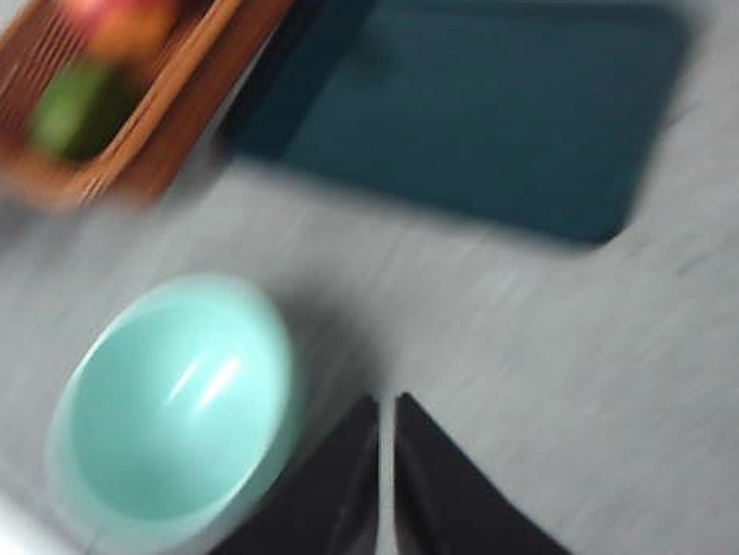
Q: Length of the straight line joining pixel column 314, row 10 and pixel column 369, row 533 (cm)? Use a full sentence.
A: Going straight from pixel column 314, row 10 to pixel column 369, row 533 covers 45.3 cm.
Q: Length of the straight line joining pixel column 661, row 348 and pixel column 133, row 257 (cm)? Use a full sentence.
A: Going straight from pixel column 661, row 348 to pixel column 133, row 257 covers 31.8 cm.
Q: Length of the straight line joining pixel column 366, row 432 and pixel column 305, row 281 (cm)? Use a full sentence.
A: Going straight from pixel column 366, row 432 to pixel column 305, row 281 covers 30.0 cm.
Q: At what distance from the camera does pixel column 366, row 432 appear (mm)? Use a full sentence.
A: Measured from the camera, pixel column 366, row 432 is 107 mm away.
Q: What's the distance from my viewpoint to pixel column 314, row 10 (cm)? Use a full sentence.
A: The distance between the lens and pixel column 314, row 10 is 49.9 cm.
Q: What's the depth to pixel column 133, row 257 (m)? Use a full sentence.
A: Measured from the camera, pixel column 133, row 257 is 0.465 m away.
